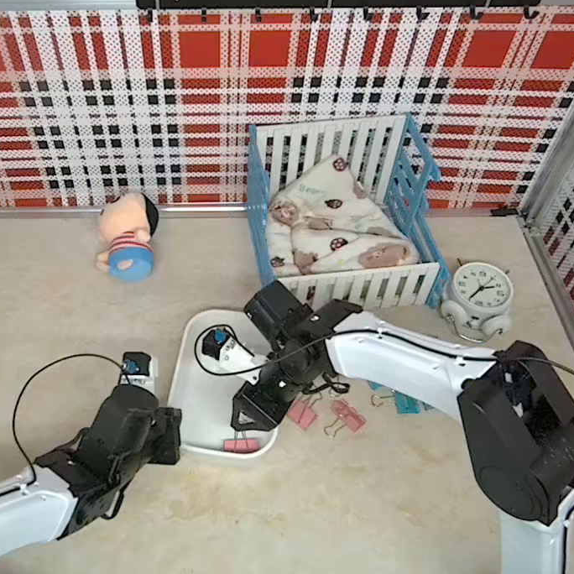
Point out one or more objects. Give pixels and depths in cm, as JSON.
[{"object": "patterned baby blanket", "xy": [323, 221], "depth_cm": 119.2}, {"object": "white alarm clock", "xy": [481, 300], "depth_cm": 104.7}]
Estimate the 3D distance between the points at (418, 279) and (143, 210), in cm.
49.5
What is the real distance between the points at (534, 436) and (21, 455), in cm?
49.2
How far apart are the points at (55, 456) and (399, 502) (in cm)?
49.1
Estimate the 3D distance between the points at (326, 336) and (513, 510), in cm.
23.7
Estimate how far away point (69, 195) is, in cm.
127.5
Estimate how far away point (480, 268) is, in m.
1.08
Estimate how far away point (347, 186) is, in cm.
116.1
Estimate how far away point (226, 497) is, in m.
0.88
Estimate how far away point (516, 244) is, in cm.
119.0
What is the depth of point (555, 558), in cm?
57.3
